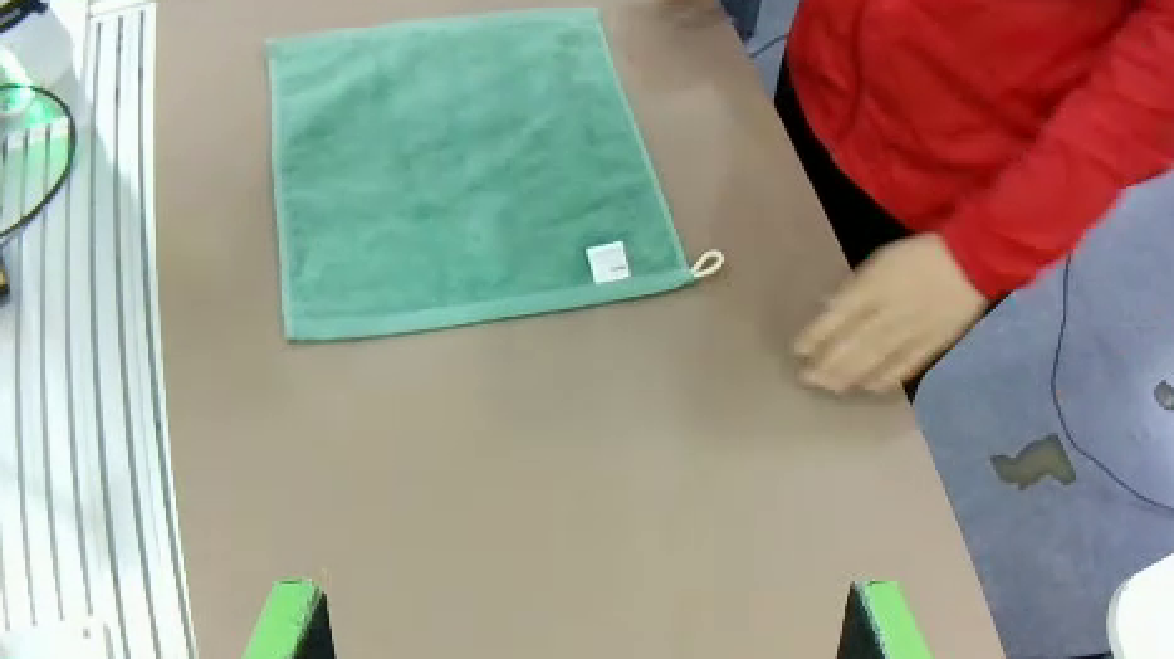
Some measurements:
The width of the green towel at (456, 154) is 33.4 cm.
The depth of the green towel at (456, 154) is 79.9 cm.
